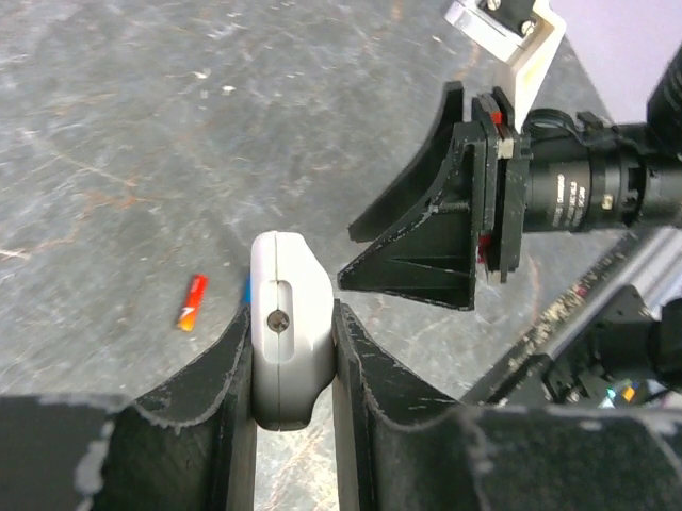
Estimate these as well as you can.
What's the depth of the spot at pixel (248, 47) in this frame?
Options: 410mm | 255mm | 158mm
410mm

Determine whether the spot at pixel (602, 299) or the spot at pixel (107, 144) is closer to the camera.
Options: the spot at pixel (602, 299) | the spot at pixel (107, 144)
the spot at pixel (107, 144)

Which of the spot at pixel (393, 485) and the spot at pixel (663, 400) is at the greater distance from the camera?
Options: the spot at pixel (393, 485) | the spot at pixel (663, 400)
the spot at pixel (663, 400)

